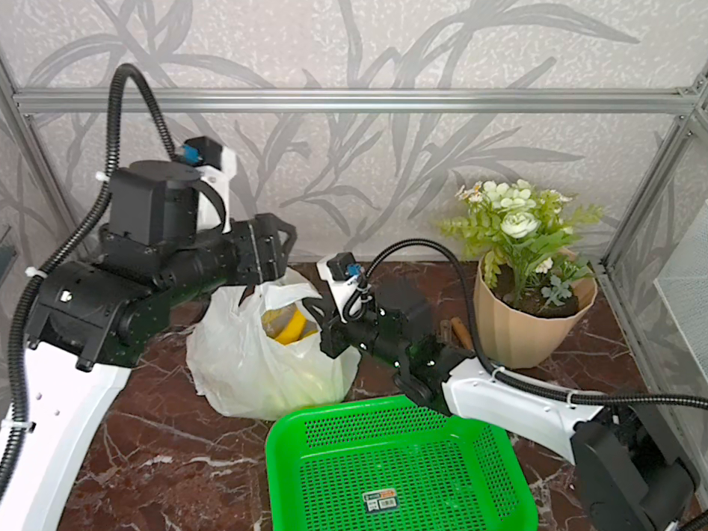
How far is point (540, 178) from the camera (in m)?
1.117
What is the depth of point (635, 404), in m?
0.509
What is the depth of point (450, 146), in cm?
106.0
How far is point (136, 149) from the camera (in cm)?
105.5
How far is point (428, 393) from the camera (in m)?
0.672
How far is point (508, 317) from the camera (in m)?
0.918
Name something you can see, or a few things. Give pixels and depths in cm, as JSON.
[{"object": "artificial white flower plant", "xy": [520, 232], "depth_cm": 85.7}]
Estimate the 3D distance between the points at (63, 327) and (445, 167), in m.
0.870
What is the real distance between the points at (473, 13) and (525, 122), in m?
0.239
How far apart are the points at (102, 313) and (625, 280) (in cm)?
118.7
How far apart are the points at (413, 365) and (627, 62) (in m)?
0.676
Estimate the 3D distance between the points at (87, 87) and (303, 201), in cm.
44.5
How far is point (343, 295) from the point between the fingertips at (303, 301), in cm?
11.2
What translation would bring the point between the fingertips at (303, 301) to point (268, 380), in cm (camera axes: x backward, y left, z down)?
-2.9, 5.6, 12.6
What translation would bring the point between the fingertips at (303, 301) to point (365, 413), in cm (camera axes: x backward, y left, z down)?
-4.7, -10.0, 18.1
